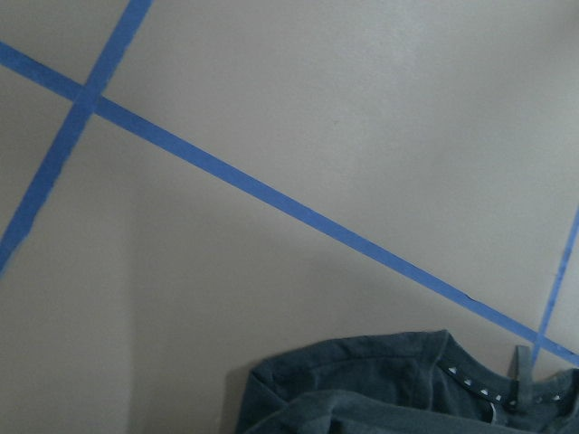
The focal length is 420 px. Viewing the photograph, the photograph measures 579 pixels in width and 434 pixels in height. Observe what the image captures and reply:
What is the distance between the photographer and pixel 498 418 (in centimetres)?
34.5

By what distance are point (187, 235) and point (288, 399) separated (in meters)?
0.12

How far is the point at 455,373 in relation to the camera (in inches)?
12.80

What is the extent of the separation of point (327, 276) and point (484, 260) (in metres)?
0.15

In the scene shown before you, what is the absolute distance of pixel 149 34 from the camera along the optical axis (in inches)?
9.04

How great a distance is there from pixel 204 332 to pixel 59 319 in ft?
0.25

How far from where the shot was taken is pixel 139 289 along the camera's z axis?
0.23 metres

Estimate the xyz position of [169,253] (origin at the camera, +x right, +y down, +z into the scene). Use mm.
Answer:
(-68, 19, 239)

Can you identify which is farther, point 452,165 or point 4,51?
point 452,165

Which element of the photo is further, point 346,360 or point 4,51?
point 346,360

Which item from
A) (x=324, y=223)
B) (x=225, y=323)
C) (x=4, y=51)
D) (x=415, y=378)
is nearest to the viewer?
(x=4, y=51)

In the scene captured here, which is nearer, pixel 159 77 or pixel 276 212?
pixel 159 77

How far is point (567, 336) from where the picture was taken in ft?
1.28

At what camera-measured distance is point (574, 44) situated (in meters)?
0.38

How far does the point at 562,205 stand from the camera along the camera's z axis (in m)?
0.38

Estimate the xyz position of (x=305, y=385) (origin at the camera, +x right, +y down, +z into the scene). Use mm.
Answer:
(10, 107, 272)

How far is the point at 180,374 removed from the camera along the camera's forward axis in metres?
0.24

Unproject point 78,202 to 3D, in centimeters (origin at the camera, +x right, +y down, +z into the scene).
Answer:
(-11.0, -0.9, 21.9)

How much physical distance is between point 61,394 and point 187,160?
141 millimetres

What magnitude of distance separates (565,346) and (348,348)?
0.802 feet

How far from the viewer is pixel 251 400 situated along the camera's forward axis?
10.08 inches

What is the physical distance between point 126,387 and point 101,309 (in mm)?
46

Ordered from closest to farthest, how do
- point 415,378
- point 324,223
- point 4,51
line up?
point 4,51 → point 324,223 → point 415,378
